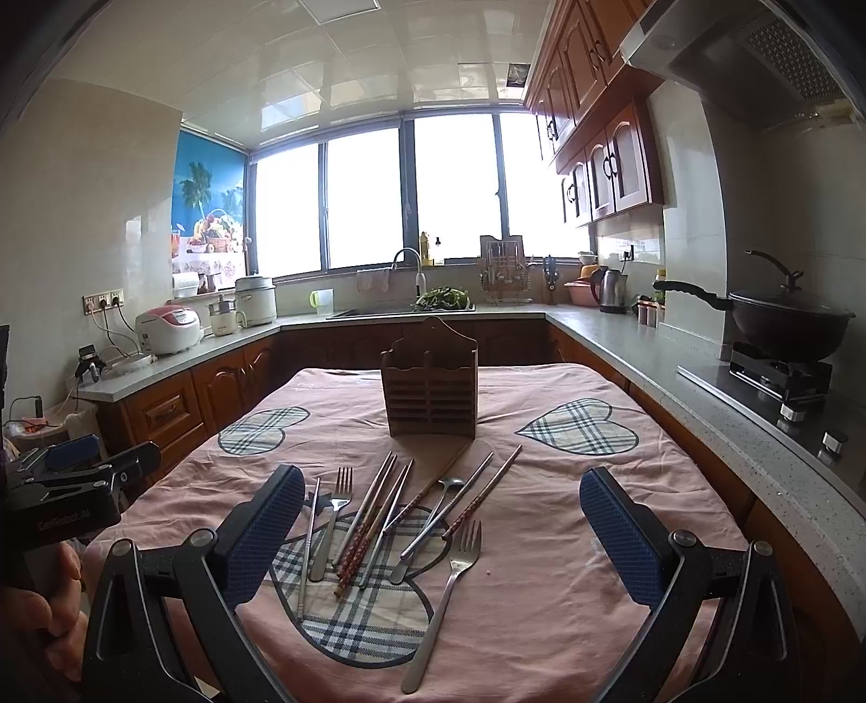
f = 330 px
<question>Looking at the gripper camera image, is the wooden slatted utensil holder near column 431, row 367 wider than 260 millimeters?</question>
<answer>no</answer>
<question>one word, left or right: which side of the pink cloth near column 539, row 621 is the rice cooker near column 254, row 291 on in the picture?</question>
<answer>left</answer>
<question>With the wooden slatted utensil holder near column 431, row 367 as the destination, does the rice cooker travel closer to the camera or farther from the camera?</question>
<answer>closer</answer>
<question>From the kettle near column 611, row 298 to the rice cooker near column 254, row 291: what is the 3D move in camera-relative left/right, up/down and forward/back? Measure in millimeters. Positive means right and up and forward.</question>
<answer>-1940, +100, +203</answer>
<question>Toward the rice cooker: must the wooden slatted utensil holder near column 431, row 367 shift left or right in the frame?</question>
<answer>left</answer>
